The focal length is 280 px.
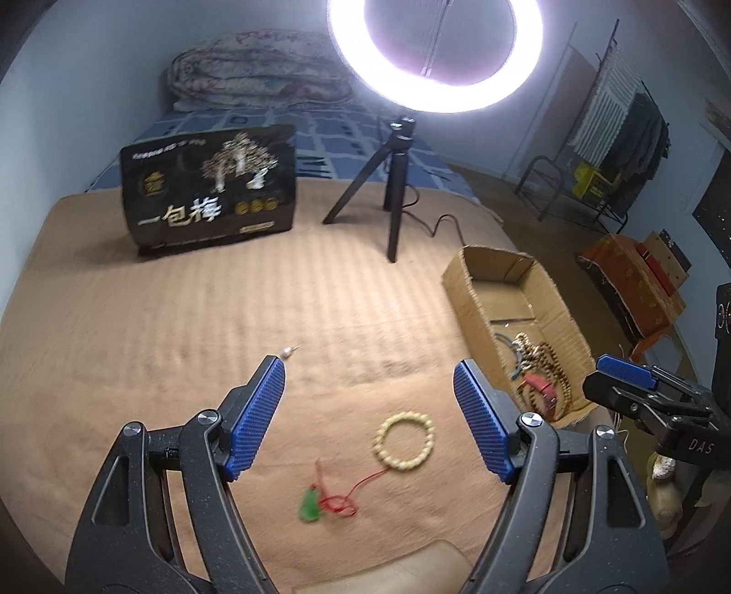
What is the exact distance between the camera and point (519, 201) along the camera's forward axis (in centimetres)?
172.4

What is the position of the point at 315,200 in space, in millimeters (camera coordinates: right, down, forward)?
(-87, -151, 467)

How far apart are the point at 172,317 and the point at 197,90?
92.1cm

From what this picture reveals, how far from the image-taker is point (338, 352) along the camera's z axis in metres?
0.29

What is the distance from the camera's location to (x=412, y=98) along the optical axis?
27.8 cm

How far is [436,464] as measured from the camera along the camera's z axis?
0.756 feet

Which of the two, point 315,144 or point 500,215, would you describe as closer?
point 315,144

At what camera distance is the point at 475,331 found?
0.31 m

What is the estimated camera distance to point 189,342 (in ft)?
0.82

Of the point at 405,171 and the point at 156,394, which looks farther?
the point at 405,171

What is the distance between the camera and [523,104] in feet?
4.76

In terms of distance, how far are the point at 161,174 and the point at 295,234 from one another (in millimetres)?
213

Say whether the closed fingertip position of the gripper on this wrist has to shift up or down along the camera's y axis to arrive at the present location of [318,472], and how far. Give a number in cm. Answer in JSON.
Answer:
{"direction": "down", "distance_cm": 12.5}

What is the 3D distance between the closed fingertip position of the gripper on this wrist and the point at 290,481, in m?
0.16

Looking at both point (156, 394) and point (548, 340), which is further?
point (548, 340)

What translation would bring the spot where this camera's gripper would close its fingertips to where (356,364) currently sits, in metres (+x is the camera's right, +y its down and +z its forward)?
(-0.009, 0.046, 0.157)

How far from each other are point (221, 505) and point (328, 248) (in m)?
0.37

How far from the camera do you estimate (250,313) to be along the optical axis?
29.4 cm

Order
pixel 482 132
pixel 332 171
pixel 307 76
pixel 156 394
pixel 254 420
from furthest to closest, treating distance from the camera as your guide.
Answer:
1. pixel 482 132
2. pixel 307 76
3. pixel 332 171
4. pixel 156 394
5. pixel 254 420

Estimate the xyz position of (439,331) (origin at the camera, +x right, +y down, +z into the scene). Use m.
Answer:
(0.092, 0.055, 0.342)

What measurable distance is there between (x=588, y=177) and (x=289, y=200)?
220.7 cm

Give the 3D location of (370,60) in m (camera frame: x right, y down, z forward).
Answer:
(0.005, -0.252, 0.238)

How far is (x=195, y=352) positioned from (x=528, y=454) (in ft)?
0.94

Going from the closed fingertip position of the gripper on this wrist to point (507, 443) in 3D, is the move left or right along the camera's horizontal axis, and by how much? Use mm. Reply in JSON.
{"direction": "right", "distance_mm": 41}

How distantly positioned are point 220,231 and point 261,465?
0.28 m

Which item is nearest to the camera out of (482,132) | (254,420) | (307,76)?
(254,420)

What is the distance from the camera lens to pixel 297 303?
1.047ft
